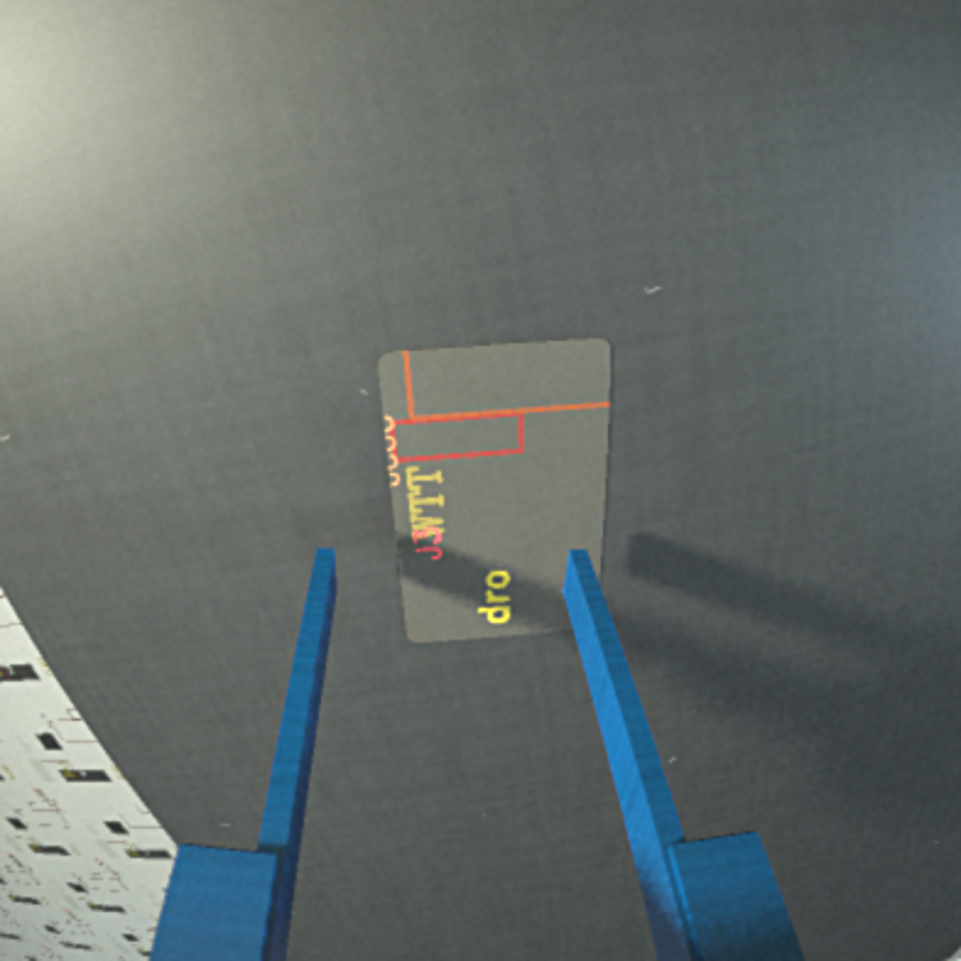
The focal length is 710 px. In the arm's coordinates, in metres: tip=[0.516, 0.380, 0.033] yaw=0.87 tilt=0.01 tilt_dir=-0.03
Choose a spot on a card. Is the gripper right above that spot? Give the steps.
Card: at (493, 481)
Where the gripper would land: (448, 528)
Error right in the image ≈ 0.011 m
Error up in the image ≈ 0.013 m
Image right, in the arm's axes = (cos(yaw), sin(yaw)) = (cos(0.87), sin(0.87)) = (0.645, 0.764)
Image up, in the arm's axes = (-sin(yaw), cos(yaw)) = (-0.764, 0.645)
Move = error right × image right + error up × image up = 0.011 × (0.645, 0.764) + 0.013 × (-0.764, 0.645) = (-0.003, 0.017) m
New position = tip + move = (0.516, 0.380) + (-0.003, 0.017) = (0.513, 0.397) m
Distance to move = √((-0.003)² + 0.017²) = 0.017 m
Lined up (within 0.02 m)? 0.017 < 0.02, so yes
